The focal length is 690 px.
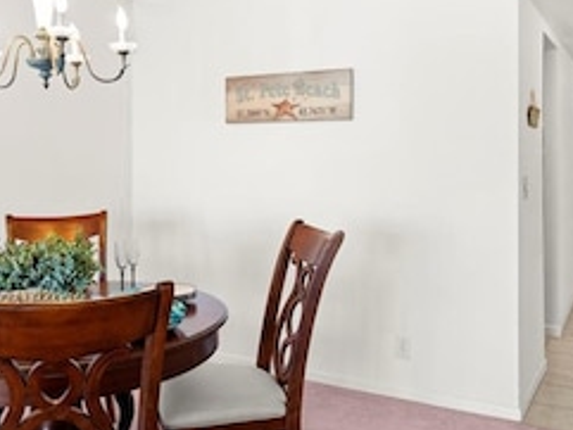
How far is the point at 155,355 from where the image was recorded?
1.53 meters

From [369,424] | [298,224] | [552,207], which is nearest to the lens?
[298,224]

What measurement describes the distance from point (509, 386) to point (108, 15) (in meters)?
3.16

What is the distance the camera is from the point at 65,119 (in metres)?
3.99

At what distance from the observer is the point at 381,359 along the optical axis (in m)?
3.77

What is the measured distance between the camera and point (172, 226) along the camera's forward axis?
14.4 feet

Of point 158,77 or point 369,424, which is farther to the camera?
point 158,77

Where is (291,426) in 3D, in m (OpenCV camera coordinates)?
(0.01, 0.70, 2.36)

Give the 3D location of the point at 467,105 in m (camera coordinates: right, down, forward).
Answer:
(0.88, -0.55, 3.43)

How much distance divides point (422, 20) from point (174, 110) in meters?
1.66

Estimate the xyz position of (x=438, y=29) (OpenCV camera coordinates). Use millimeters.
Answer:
(756, -939, 3461)

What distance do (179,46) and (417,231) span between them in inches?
74.4

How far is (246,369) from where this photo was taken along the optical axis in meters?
2.56

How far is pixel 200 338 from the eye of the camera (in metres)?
2.04

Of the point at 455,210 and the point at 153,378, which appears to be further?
the point at 455,210

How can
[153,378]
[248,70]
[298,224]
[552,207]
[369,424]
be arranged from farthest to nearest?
[552,207] → [248,70] → [369,424] → [298,224] → [153,378]

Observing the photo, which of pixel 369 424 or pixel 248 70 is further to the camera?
pixel 248 70

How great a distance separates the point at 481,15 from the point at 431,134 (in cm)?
62

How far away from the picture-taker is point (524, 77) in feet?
11.2

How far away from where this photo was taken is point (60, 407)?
1.51 m

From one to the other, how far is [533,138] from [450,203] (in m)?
0.64

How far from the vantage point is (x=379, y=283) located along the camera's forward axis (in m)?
3.74

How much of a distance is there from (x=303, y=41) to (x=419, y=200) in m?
1.11
